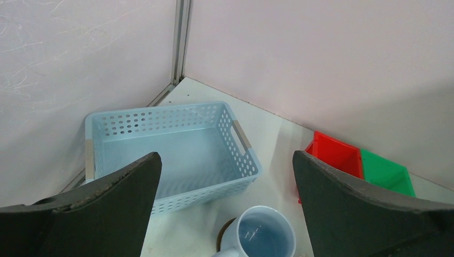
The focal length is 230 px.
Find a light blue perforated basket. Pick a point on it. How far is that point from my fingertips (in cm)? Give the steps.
Where the fingertips would meet: at (226, 158), depth ~ 14.9 cm
Light blue perforated basket: at (171, 144), depth ~ 54.1 cm
Forward = object depth - fingertip depth = 54.1 - 14.9 = 39.2 cm
Right of the fingertips ~ -13.2 cm
Down from the fingertips ~ 1.8 cm
Straight-line distance = sqrt(forward**2 + right**2 + down**2) = sqrt(39.2**2 + (-13.2)**2 + 1.8**2) = 41.4 cm
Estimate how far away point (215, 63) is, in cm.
67.8
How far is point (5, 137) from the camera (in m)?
0.305
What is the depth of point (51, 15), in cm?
29.8
